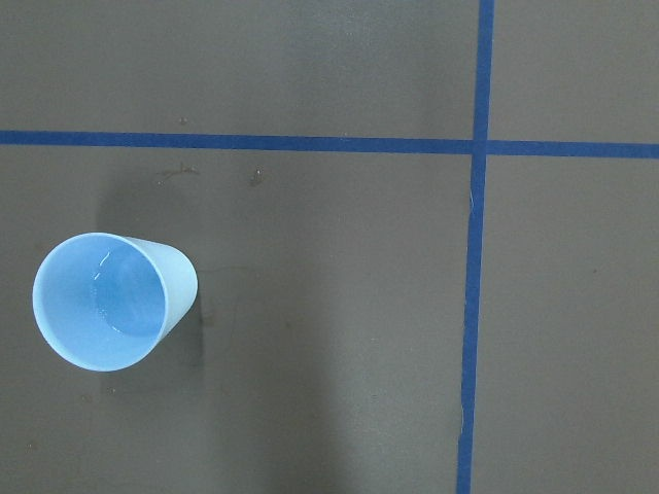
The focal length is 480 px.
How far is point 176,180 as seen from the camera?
0.338 meters

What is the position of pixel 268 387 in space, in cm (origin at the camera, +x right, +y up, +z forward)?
(-4.4, -10.2, 34.2)

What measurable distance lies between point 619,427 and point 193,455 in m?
0.305

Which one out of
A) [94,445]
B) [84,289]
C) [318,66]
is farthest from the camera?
[94,445]

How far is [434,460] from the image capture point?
0.339m

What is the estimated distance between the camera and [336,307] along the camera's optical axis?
33.6 cm

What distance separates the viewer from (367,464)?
34.1 cm

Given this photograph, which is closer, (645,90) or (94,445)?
(645,90)

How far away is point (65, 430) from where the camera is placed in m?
0.351

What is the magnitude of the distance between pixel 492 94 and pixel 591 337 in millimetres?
182

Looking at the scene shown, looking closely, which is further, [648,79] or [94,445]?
[94,445]

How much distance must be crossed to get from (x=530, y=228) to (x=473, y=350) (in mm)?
94

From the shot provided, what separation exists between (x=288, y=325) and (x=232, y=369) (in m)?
0.053

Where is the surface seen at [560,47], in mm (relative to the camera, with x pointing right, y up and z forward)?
(156, 134, 321)

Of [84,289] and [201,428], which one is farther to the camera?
[201,428]

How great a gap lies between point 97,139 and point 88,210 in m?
0.051

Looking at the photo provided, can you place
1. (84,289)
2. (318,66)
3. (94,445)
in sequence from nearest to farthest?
(84,289) → (318,66) → (94,445)

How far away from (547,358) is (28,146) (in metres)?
0.399

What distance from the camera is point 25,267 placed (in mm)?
347

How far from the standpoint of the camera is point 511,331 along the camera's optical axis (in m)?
0.332

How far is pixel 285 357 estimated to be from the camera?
0.340m

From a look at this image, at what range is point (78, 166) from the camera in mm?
340

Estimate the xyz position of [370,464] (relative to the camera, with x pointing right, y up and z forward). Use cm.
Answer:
(2.9, -15.8, 34.1)
